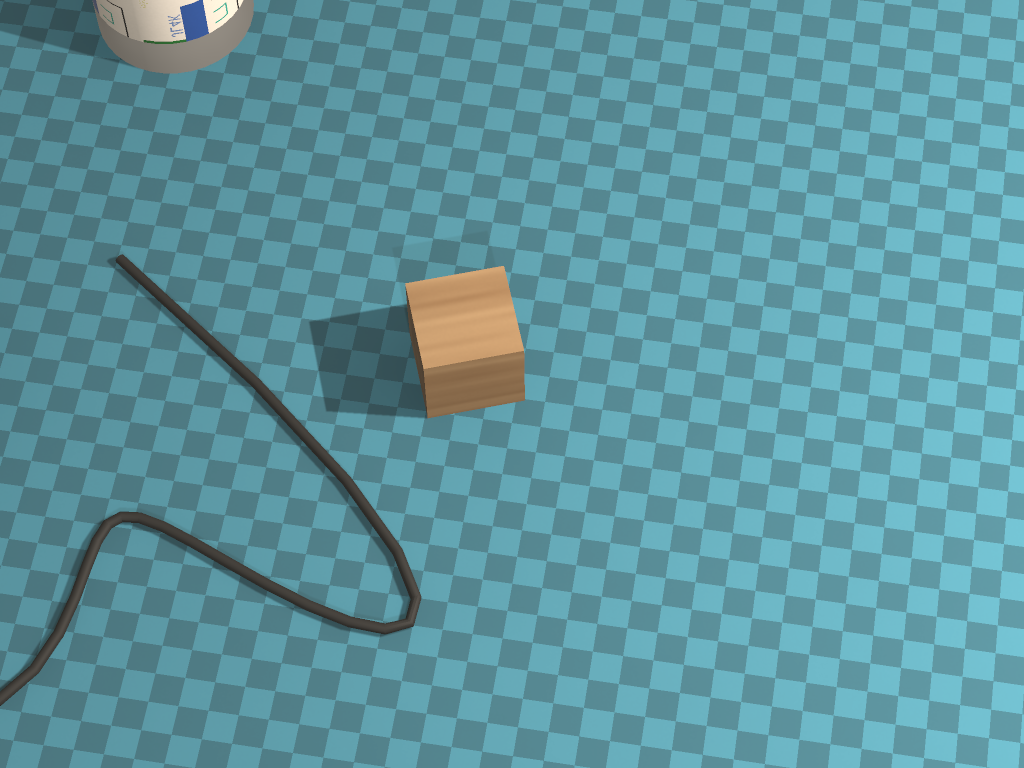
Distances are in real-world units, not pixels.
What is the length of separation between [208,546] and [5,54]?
0.610ft

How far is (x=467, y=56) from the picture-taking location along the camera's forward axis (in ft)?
2.606

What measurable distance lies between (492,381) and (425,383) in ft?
0.065

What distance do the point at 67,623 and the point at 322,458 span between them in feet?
0.276

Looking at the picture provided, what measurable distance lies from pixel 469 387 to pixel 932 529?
135mm

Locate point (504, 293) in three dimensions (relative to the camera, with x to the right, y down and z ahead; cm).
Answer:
(-0.2, -2.5, 71.9)

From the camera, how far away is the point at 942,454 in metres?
0.724

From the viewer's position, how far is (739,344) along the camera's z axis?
743mm

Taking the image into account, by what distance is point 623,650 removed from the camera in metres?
0.696

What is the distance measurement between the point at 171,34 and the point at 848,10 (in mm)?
210

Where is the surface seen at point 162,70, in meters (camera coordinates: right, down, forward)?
(-0.108, -0.097, 0.791)

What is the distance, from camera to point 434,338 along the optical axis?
71.2 cm

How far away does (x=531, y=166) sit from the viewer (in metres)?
0.774

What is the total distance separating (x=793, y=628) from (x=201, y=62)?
0.840 ft

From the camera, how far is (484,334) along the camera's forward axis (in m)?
0.712

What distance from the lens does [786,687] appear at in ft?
2.264

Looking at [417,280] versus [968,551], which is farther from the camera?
[417,280]

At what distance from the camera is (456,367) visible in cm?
71.0

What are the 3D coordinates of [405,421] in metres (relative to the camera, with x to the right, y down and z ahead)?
(-0.030, 0.011, 0.731)
